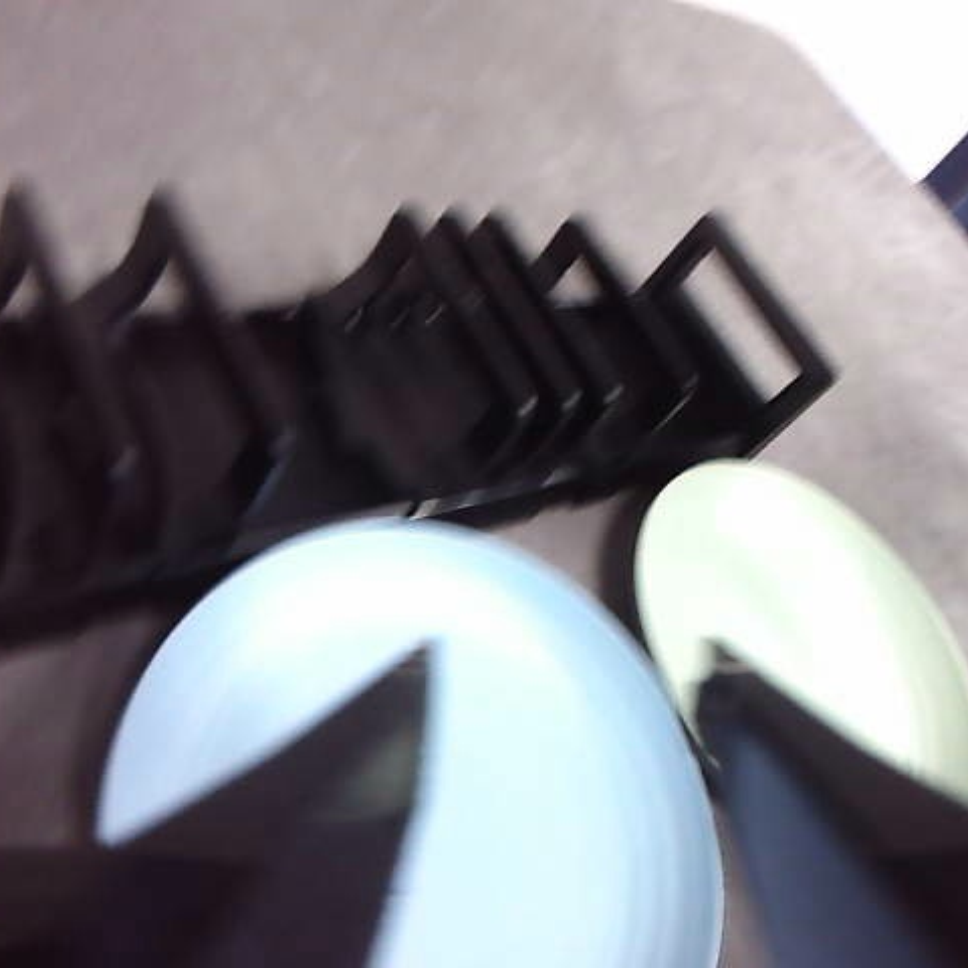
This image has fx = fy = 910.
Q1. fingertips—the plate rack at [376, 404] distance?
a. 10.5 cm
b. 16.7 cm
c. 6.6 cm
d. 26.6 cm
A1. d.

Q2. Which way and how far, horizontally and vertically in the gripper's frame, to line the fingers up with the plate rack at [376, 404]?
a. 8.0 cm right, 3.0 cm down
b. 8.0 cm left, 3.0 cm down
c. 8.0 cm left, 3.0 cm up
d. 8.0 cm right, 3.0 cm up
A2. b.

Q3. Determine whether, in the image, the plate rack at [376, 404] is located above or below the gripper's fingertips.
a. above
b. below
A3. a.

